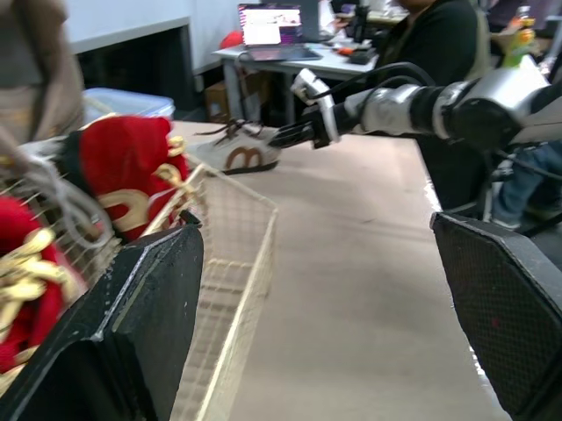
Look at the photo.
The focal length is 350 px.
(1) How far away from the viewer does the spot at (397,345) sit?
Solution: 12 inches
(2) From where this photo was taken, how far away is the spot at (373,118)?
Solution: 19 inches
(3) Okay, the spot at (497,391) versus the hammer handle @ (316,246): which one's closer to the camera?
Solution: I can't see the hammer handle here.
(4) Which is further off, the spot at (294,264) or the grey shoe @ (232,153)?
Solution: the grey shoe @ (232,153)
